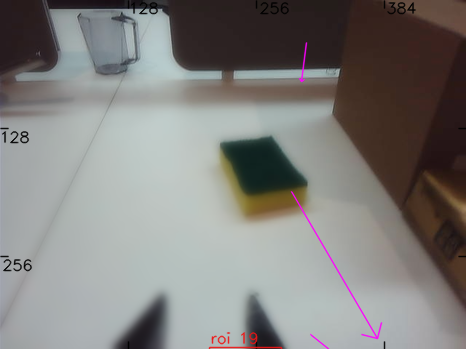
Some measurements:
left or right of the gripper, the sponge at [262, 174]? right
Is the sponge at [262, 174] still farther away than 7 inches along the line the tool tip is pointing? yes
